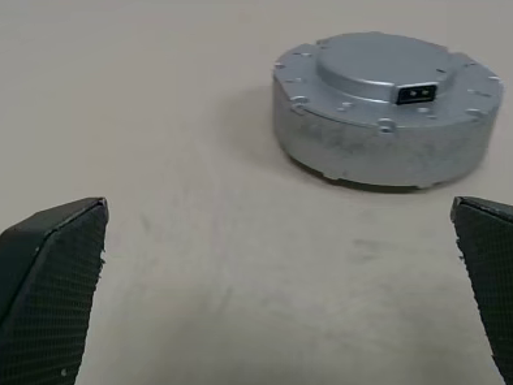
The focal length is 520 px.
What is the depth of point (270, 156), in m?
0.22
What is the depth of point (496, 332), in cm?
8.6
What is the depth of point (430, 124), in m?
0.17
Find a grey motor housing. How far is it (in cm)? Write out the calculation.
Position in the image: (378, 109)
Opposite edges: (273, 103), (497, 115)
Size in the image = sqrt((497 - 273)^2 + (115 - 103)^2) = 224 px
Real size ≈ 8.2 cm
Depth = focal length * real size / size in the image = 520 * 8.2 / 224 = 19.0 cm
